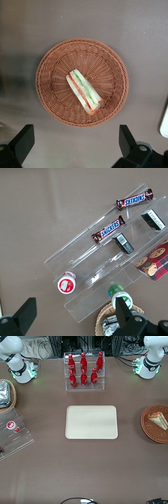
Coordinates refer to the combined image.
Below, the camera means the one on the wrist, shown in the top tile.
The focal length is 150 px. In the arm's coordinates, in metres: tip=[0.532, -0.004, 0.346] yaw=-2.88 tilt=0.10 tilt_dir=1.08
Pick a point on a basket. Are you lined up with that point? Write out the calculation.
Basket: at (113, 63)
Where the gripper would land: (90, 72)
Offset right in the picture ≈ 0.072 m
Offset up in the picture ≈ 0.033 m
Picture right, in the arm's axes = (cos(yaw), sin(yaw)) = (cos(-2.88), sin(-2.88)) = (-0.966, -0.259)
Picture up, in the arm's axes = (-sin(yaw), cos(yaw)) = (0.259, -0.966)
Move = offset right * picture right + offset up * picture up = 0.072 * (-0.966, -0.259) + 0.033 * (0.259, -0.966) = (-0.061, -0.051) m
Goal = tip + move = (0.532, -0.004) + (-0.061, -0.051) = (0.471, -0.055) m
Length of the move = sqrt((-0.061)^2 + (-0.051)^2) = 0.080 m
Lined up (within 0.02 m)? 0.080 >= 0.02, so no
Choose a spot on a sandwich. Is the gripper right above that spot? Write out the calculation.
Sandwich: at (84, 92)
Where the gripper would land: (90, 72)
Offset right in the picture ≈ -0.015 m
Offset up in the picture ≈ -0.044 m
Picture right, in the arm's axes = (cos(yaw), sin(yaw)) = (cos(-2.88), sin(-2.88)) = (-0.966, -0.259)
Picture up, in the arm's axes = (-sin(yaw), cos(yaw)) = (0.259, -0.966)
Move = offset right * picture right + offset up * picture up = -0.015 * (-0.966, -0.259) + (-0.044) * (0.259, -0.966) = (0.003, 0.046) m
Goal = tip + move = (0.532, -0.004) + (0.003, 0.046) = (0.535, 0.042) m
Length of the move = sqrt(0.003^2 + 0.046^2) = 0.046 m
Lined up (within 0.02 m)? 0.046 >= 0.02, so no
